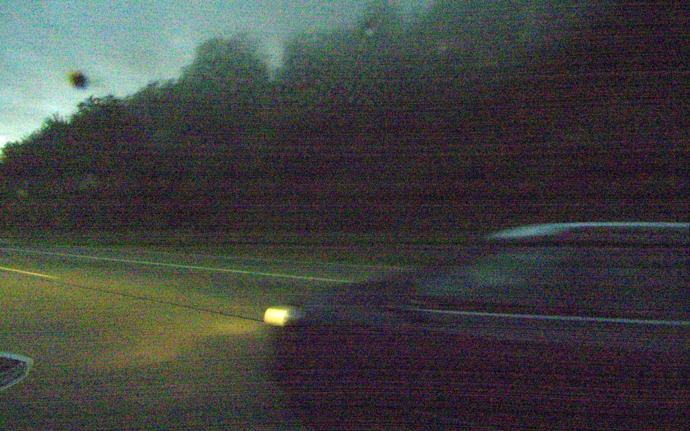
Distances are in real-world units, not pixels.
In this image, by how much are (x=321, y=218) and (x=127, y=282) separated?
18.0m

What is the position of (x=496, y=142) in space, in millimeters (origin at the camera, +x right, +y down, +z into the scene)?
(10289, -5210, 23977)

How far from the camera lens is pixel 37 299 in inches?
286

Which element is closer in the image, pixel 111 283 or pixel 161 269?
pixel 111 283

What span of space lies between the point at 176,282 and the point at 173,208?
29.4 m

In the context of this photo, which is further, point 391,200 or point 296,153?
point 296,153

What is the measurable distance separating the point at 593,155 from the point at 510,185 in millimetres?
4527

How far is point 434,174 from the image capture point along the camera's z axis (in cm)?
2409

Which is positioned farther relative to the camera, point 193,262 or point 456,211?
point 456,211

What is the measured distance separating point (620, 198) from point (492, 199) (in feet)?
20.9

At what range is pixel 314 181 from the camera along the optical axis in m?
29.8

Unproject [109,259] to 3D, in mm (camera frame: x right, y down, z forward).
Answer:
(-10816, 1646, 16142)

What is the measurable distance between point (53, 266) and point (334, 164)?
65.3 feet

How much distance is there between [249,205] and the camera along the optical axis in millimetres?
33819

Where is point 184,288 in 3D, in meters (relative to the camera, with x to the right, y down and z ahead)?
(-3.94, 1.58, 8.63)

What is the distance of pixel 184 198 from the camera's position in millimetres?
32379

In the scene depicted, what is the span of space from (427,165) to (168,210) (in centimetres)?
2590

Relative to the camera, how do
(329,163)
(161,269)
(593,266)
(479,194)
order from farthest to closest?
1. (329,163)
2. (479,194)
3. (161,269)
4. (593,266)

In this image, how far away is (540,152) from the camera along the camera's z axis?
20.8 metres

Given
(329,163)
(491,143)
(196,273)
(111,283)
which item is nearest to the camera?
(111,283)

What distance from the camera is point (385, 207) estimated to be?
24.1m

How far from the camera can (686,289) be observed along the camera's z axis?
8.15 ft

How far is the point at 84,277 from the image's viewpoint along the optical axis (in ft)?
34.7
